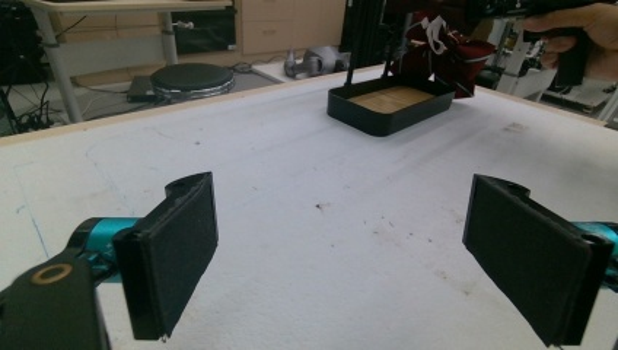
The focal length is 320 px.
**Question:** Is the tray at pixel 379,120 nearer the camera than point 85,78, or is it the reverse?
**Answer:** tray at pixel 379,120

**Question:** Tell me: point 356,306 or point 424,78, which is nearer the camera?
**Answer:** point 356,306

**Question:** i need the depth for point 220,15
I need it in cm.
**Answer:** 251.5

**Question:** Is point 225,25 at a shallower depth than point 567,295?
**Answer:** No.

**Question:** How far is point 231,172 from me, looking through this camera in cm?
**Answer:** 28.7

**Question:** how far away is the tray at pixel 379,120 from point 225,25
I need it in cm.
**Answer:** 260.5

